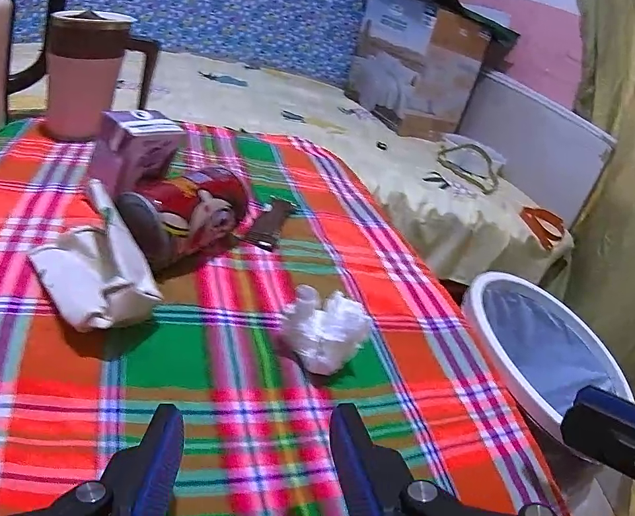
<question>In this image, is the crumpled white tissue wad at (326, 331) over 38 cm away from the camera? Yes or no?</question>
<answer>no</answer>
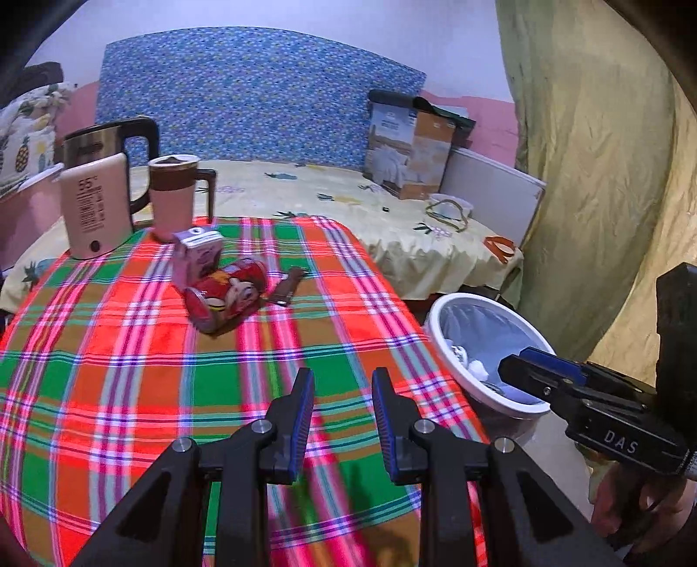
<question>In this image, is the desk at (130, 371) over 12 cm away from the camera? Yes or no?</question>
<answer>yes</answer>
